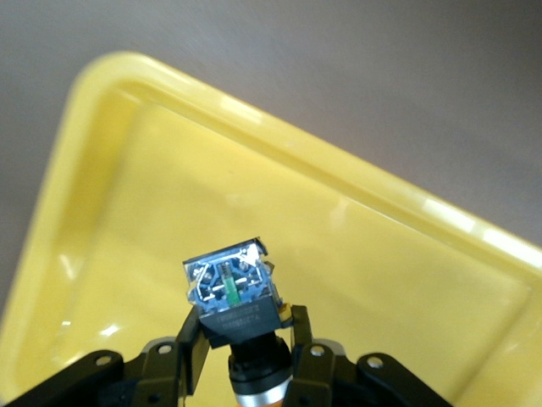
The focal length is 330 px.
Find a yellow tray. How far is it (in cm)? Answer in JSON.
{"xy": [356, 247], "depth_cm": 22.2}
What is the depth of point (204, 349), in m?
0.15
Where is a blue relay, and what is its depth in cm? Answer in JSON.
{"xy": [229, 296], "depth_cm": 14.3}
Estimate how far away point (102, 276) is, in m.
0.24
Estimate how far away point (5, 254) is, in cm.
24.3
